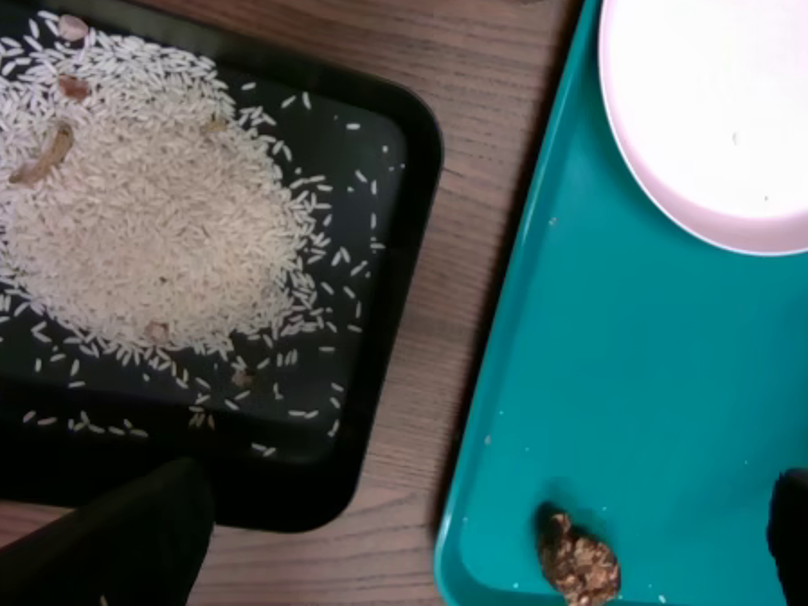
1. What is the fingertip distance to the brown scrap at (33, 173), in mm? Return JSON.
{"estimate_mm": 232}
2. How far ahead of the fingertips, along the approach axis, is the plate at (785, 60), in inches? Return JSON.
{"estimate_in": 8.9}
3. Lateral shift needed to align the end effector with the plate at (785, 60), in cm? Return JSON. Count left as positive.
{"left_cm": -14.0}
